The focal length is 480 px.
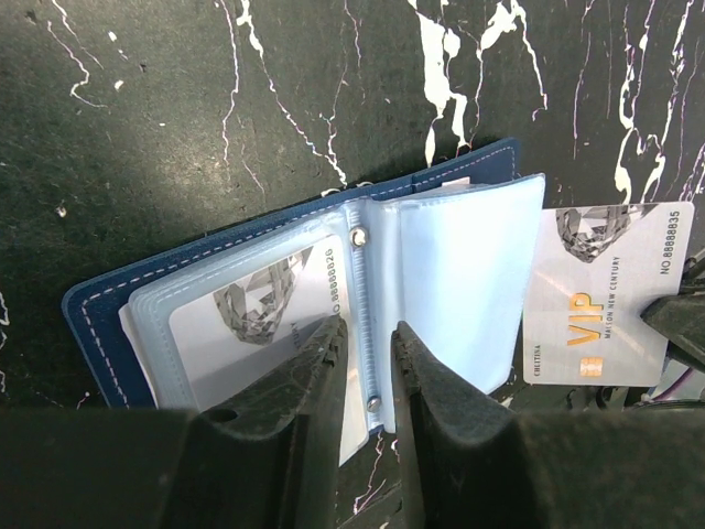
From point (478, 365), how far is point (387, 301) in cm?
5.5

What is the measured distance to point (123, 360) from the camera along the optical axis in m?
0.115

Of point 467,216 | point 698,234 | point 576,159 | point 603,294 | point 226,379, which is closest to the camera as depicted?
point 226,379

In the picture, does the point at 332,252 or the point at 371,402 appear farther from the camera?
the point at 371,402

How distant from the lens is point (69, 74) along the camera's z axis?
9.6cm

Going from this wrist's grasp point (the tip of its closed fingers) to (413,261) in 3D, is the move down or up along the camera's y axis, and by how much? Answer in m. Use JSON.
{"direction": "up", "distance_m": 0.020}

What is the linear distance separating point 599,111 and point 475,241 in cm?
12.2

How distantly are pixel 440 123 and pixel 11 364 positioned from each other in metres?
0.137

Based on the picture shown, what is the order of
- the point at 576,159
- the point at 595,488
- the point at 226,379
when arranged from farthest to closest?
the point at 576,159 → the point at 226,379 → the point at 595,488

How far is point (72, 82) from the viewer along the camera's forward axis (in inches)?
3.81

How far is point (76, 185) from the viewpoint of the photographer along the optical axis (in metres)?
0.103

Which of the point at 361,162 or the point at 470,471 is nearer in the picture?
the point at 470,471

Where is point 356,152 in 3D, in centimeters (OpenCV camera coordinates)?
(0.1, -3.4, 14.4)

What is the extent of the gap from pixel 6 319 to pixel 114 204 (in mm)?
33

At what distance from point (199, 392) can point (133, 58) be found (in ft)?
0.257

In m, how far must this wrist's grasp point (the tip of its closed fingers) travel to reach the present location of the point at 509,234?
0.058

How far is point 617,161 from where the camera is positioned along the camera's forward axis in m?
0.248

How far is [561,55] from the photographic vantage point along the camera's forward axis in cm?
18.8

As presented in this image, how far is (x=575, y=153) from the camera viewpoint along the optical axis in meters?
0.220

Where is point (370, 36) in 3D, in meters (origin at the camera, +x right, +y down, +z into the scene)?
(0.005, -0.064, 0.133)

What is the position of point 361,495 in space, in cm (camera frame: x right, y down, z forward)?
(0.4, 10.2, 20.9)

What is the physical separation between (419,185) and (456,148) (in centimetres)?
2.9

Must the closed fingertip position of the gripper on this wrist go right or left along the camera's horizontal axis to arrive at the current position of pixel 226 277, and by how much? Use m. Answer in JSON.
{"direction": "left", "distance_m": 0.035}

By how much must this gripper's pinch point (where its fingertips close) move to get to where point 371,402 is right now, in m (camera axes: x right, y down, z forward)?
(0.003, 0.032, 0.025)

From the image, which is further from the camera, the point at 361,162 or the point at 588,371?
the point at 588,371

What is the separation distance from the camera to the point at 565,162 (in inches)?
8.53

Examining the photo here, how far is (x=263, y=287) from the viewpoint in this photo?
125 millimetres
